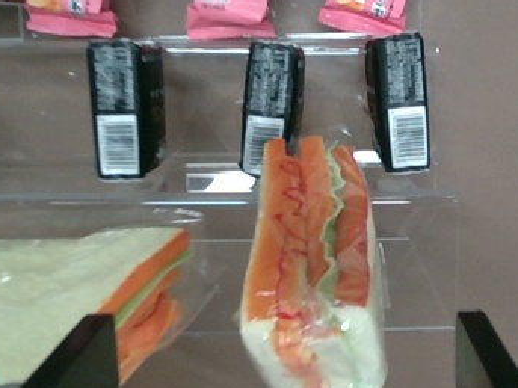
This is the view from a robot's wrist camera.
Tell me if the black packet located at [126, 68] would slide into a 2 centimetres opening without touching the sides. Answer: No.
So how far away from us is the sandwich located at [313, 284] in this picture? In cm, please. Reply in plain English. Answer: Estimated at 21.2 centimetres.
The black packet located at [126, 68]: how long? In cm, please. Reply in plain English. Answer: Approximately 7.3 centimetres.
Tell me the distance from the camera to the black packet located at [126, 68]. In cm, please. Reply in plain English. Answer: 30.2 centimetres from the camera.
